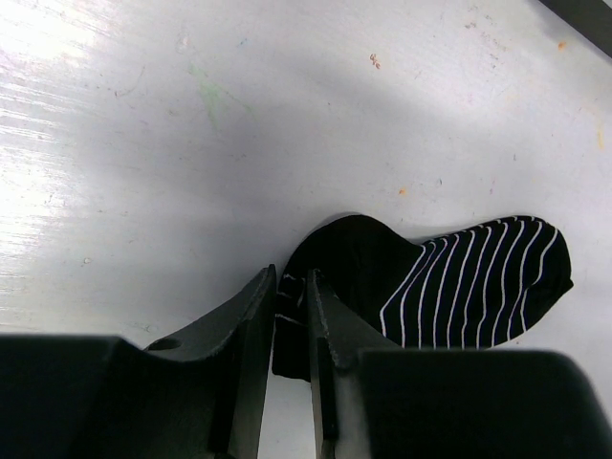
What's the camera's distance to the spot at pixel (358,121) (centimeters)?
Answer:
14.7 cm.
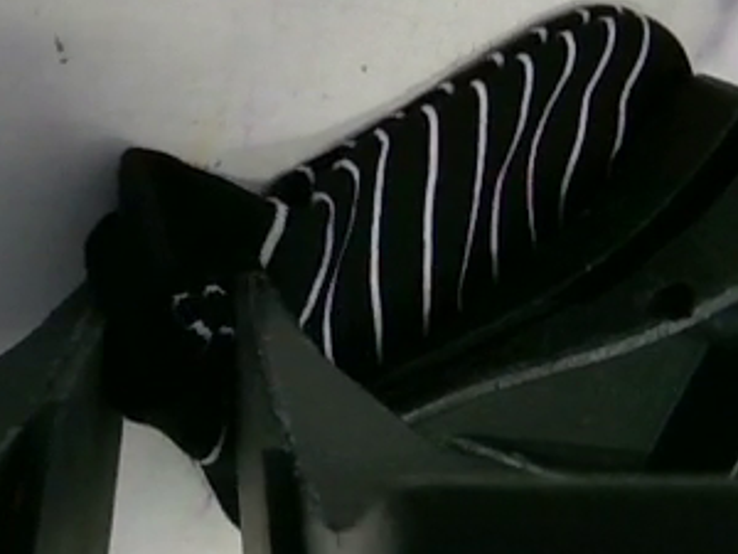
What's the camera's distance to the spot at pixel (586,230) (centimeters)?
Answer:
20.3 cm.
